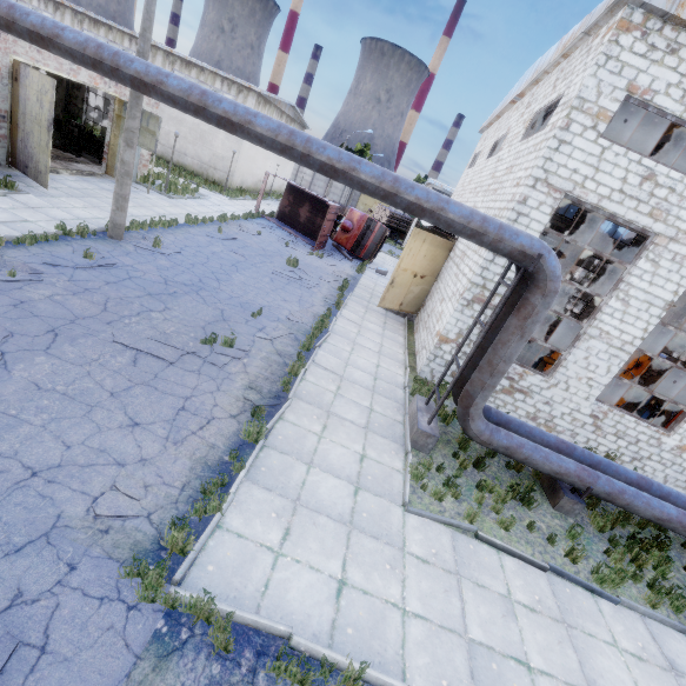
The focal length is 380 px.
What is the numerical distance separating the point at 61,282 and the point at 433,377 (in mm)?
11356

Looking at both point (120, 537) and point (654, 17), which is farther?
point (654, 17)

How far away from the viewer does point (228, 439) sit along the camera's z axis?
23.0 feet

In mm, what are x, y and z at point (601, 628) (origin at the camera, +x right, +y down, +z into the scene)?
(4553, 5037, 6593)

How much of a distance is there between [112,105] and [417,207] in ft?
66.6

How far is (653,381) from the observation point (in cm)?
2515

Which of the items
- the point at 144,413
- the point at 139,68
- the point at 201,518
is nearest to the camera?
the point at 201,518

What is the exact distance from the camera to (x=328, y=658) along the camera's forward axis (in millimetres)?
4382

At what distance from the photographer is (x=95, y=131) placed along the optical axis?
95.8 feet

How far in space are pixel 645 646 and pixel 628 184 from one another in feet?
35.4

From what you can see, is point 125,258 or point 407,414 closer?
point 407,414

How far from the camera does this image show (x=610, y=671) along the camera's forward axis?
5.90 metres

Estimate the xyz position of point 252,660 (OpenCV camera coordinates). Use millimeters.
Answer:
(-1025, 3588, 4161)

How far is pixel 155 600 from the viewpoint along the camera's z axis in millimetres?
4240

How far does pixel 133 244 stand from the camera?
13.6 m

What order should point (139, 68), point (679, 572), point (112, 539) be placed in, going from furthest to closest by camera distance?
point (679, 572) > point (139, 68) > point (112, 539)

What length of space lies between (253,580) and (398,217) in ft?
156

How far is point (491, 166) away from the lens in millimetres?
17572

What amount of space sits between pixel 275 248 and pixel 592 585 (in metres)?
19.5

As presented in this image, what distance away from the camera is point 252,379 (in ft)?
29.8

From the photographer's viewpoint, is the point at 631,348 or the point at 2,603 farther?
the point at 631,348

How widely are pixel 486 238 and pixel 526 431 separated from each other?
5360 mm

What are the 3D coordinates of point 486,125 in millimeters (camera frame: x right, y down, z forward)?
(9041, -13721, 24194)
